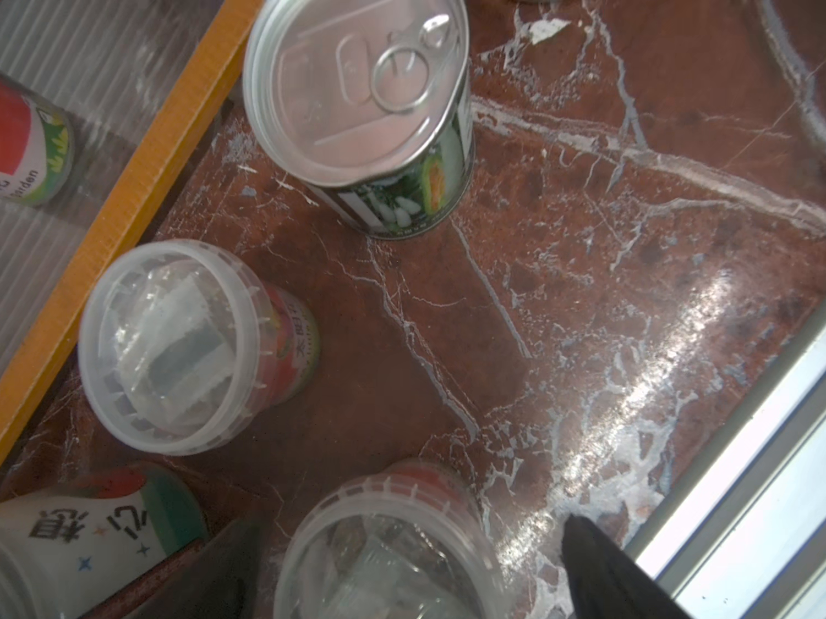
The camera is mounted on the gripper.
### What planar nudge makes the fingers point straight at the silver-topped tin at [357, 70]? I need it in millimeters.
left by 17 and up by 104

### fingertips to the silver-topped tin at [357, 70], forward component along the gripper's axis only? I need it in millimeters. Just the number.
81

